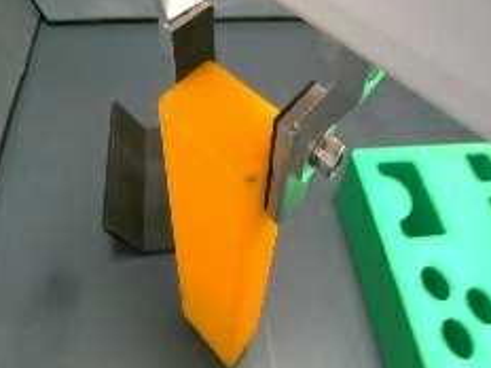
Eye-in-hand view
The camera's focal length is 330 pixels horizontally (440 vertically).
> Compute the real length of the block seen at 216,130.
163 millimetres
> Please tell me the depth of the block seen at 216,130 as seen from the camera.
136 millimetres
